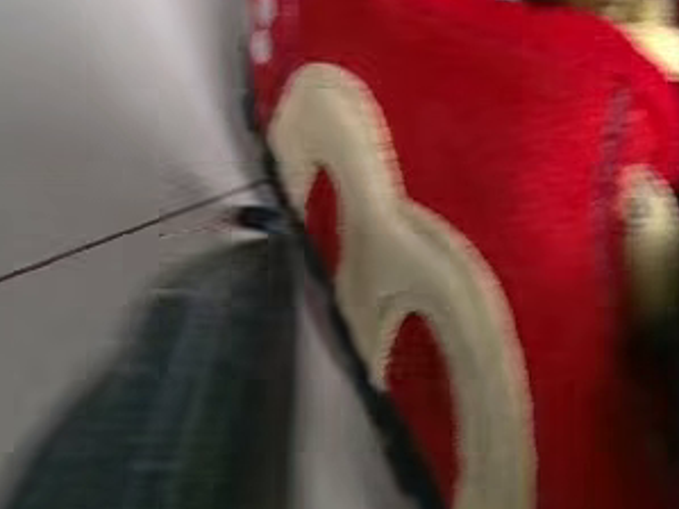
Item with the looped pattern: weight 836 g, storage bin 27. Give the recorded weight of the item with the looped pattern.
836 g

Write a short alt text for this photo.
A blurry close-up of a bold, patterned item with a dark edge, beside a pale surface and a thin dark line.

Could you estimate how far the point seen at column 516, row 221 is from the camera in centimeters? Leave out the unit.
8.6

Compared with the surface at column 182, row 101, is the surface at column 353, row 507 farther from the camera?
No

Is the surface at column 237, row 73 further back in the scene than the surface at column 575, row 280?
Yes

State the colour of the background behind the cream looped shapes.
The background behind the cream looped shapes is bright red.

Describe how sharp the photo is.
The photo is blurry, with soft edges and little fine detail.

